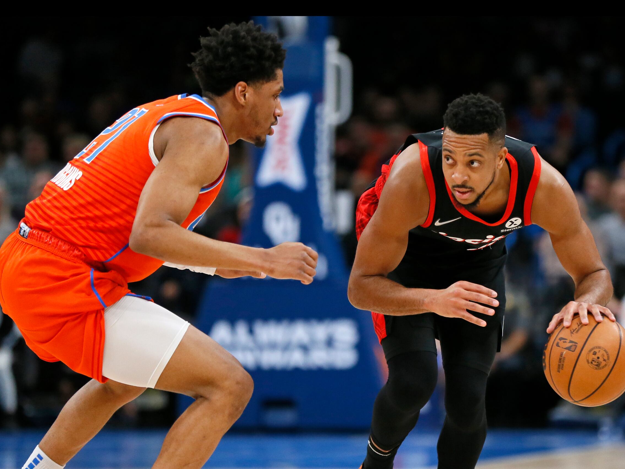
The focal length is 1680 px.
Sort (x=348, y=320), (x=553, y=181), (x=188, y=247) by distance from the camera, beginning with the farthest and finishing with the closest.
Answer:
1. (x=348, y=320)
2. (x=553, y=181)
3. (x=188, y=247)

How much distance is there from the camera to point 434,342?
748 cm

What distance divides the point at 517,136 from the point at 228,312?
753 centimetres

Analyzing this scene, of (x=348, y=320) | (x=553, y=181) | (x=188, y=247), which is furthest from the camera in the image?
(x=348, y=320)

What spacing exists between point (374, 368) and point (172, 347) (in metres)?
8.40

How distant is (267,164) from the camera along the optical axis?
597 inches

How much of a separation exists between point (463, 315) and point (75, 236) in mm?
1480

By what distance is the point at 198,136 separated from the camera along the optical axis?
6.09 m

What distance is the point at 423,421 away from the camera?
15.3 m

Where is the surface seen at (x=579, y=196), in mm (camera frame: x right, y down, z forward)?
(2802, -404, 17666)

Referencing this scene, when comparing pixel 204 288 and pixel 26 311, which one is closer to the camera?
pixel 26 311

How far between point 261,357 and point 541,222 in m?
8.01

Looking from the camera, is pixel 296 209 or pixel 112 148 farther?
pixel 296 209

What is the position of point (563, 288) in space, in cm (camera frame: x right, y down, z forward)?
(231, 50, 1545)

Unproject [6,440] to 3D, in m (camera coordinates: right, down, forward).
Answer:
(-2.55, 1.71, 14.04)

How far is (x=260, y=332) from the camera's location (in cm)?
1486

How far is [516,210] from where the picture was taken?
22.7 ft

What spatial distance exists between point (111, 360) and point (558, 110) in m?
16.1

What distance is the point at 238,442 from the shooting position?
14.0 meters

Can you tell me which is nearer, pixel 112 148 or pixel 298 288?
pixel 112 148

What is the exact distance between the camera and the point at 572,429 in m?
15.1

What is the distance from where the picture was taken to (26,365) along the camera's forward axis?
15803mm

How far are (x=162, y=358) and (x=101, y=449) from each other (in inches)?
278
